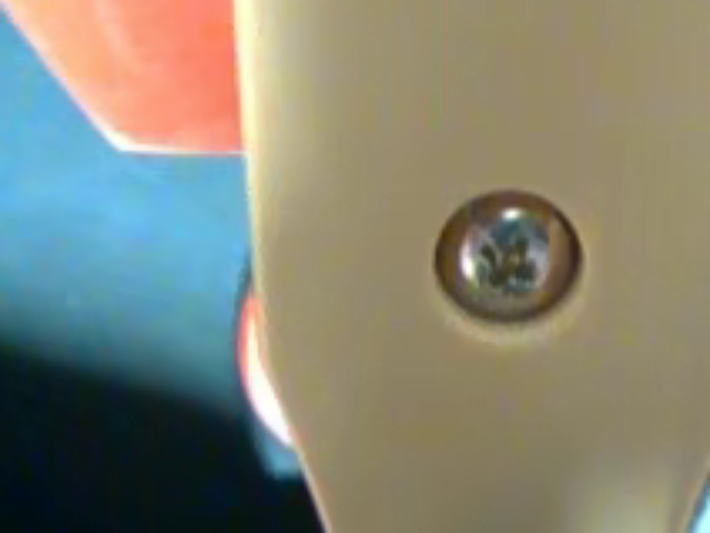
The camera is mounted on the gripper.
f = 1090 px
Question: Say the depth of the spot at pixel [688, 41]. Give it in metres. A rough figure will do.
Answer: 0.06

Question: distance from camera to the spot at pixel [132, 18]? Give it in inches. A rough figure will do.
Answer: 3

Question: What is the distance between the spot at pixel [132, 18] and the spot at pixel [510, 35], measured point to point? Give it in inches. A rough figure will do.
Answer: 1

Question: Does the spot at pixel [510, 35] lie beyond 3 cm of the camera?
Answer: Yes

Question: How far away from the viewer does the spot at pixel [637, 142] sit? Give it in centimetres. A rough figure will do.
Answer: 6

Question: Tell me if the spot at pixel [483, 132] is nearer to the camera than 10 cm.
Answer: Yes

